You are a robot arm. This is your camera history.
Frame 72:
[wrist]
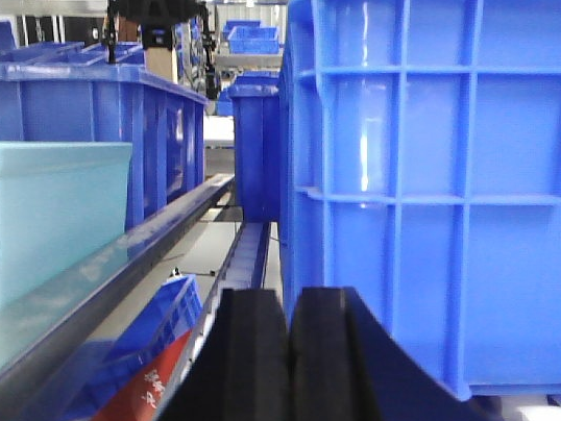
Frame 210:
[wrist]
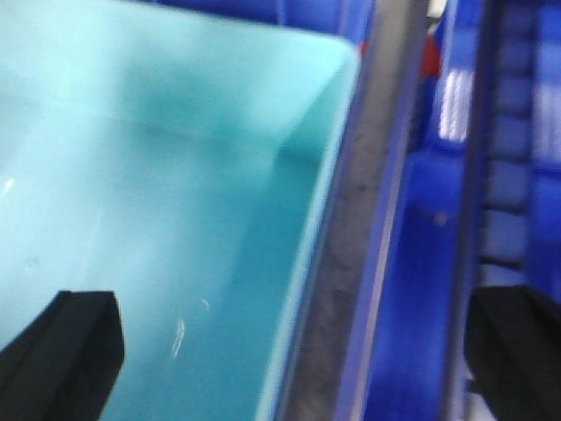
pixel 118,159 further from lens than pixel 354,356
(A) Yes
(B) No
A
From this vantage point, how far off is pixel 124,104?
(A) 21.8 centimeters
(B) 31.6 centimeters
B
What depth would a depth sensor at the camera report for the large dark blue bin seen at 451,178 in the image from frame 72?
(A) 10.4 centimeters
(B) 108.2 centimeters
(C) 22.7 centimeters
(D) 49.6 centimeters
C
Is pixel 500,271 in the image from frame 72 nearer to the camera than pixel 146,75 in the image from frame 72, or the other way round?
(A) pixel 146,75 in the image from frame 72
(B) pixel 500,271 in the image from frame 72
B
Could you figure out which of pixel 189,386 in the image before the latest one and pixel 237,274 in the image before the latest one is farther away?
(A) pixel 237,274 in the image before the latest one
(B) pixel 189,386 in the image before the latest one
A
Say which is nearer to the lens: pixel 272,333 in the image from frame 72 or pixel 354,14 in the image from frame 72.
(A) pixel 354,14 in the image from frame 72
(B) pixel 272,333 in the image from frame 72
B
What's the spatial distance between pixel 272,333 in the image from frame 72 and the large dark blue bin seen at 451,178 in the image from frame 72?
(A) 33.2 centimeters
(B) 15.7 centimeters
B
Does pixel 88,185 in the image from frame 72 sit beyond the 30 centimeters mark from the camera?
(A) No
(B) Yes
B
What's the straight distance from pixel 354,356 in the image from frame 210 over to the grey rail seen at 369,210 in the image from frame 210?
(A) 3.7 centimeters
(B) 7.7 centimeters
B
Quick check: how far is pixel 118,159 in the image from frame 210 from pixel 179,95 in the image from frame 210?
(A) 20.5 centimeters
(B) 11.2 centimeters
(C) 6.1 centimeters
C
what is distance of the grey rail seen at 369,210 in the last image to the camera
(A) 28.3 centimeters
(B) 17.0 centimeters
A
